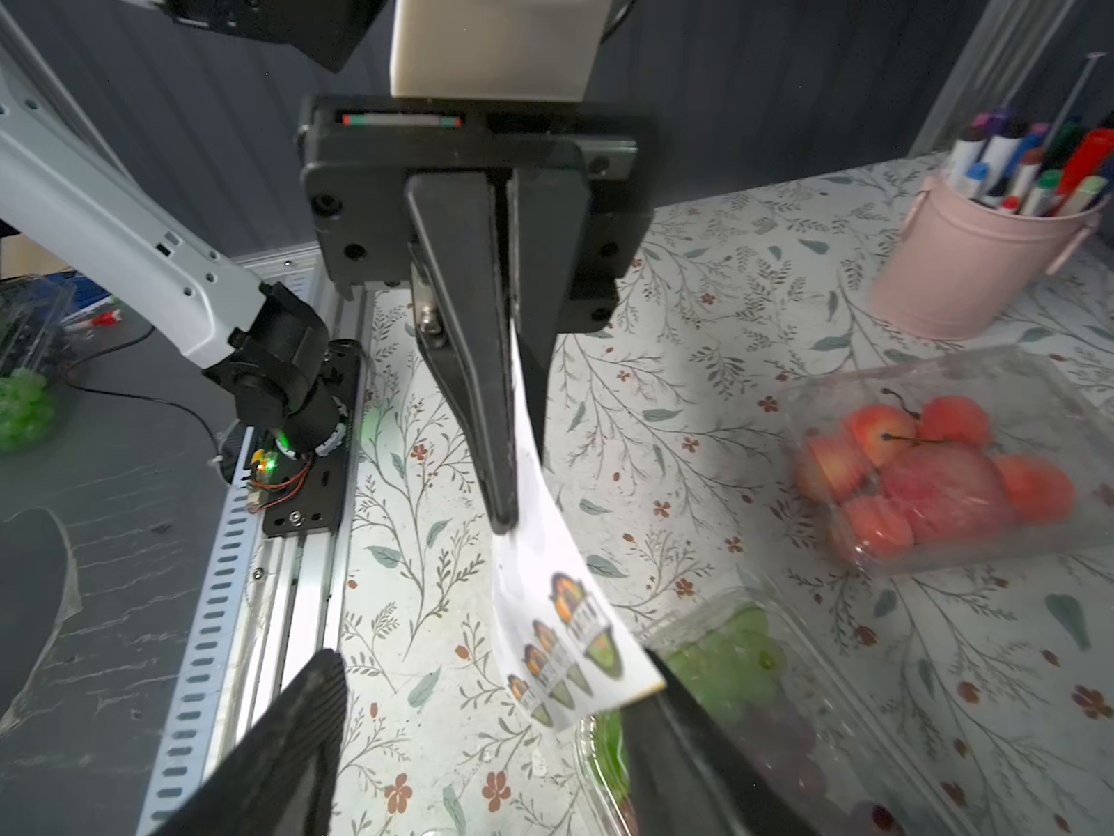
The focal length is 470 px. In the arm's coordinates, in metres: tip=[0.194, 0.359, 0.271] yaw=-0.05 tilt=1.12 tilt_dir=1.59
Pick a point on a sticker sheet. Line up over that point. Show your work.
Sticker sheet: at (571, 637)
Spot straight below the gripper: (544, 760)
Gap right in the image: about 0.016 m
Gap up in the image: about 0.004 m
Image right, in the arm's axes = (cos(yaw), sin(yaw)) = (cos(-0.05), sin(-0.05)) = (0.999, -0.050)
Image up, in the arm's axes = (-sin(yaw), cos(yaw)) = (0.050, 0.999)
Move = gap right * image right + gap up * image up = 0.016 * (0.999, -0.050) + 0.004 * (0.050, 0.999) = (0.016, 0.003) m
Goal = tip + move = (0.194, 0.359) + (0.016, 0.003) = (0.210, 0.362) m
Length of the move = sqrt(0.016^2 + 0.003^2) = 0.016 m
Lined up already (within 0.02 m)? 0.016 < 0.02, so yes
